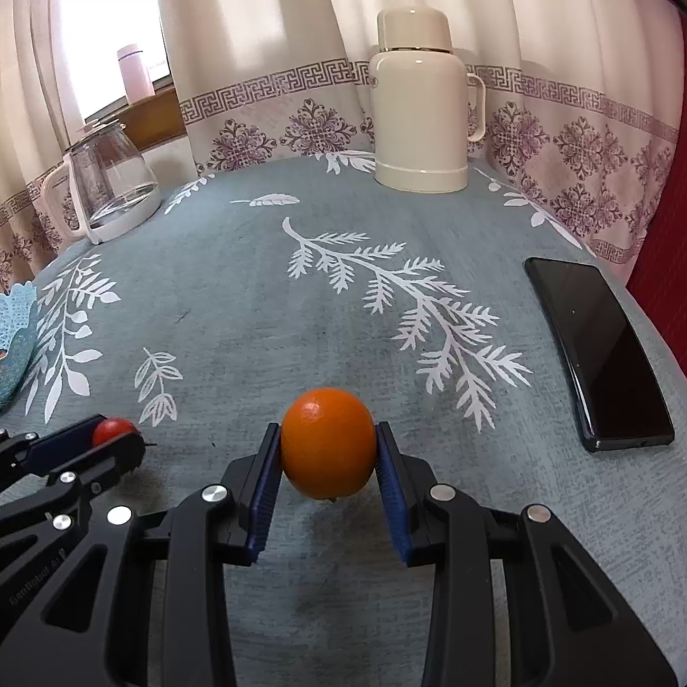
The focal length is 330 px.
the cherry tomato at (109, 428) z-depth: 13 cm.
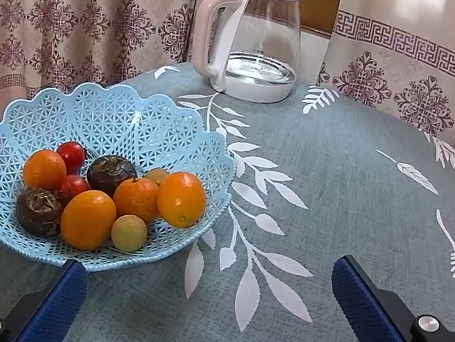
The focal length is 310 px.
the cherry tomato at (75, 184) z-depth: 23 cm.
